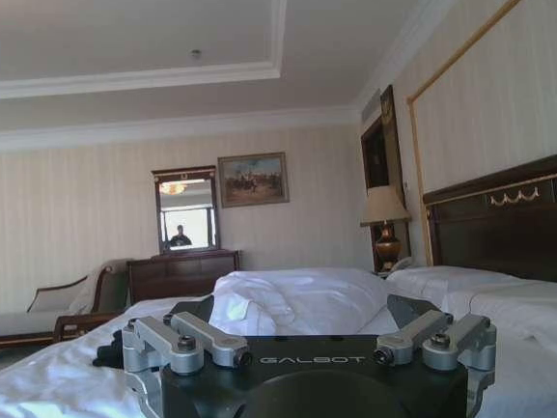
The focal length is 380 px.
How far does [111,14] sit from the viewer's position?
8.844 feet

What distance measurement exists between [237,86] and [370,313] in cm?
292.0

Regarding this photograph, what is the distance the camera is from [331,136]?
4.69m

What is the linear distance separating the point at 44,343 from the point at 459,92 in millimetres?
4493

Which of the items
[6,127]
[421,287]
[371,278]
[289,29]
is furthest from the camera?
[6,127]

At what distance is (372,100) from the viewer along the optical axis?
4101 millimetres

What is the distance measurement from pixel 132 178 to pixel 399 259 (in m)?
3.16

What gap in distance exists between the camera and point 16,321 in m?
3.70

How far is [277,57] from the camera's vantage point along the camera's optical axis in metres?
3.40

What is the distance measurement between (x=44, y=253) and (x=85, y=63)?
7.744 feet

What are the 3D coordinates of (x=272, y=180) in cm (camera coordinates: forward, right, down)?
(460.4, -6.8, -34.8)

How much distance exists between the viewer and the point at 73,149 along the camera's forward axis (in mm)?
4557

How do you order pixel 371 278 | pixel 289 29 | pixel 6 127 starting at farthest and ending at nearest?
1. pixel 6 127
2. pixel 289 29
3. pixel 371 278

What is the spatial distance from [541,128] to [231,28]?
2.29 meters

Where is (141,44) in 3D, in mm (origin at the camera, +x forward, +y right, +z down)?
(3113, -1116, -1338)

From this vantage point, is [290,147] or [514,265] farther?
[290,147]

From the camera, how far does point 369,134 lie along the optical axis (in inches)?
169.72

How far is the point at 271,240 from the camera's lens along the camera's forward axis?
455.2 cm

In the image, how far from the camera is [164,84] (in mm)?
3624

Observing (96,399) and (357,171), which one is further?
(357,171)

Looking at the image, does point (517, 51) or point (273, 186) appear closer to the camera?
point (517, 51)

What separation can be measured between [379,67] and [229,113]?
72.41 inches

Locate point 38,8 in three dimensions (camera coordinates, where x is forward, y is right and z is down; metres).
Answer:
(2.553, -1.603, -1.341)
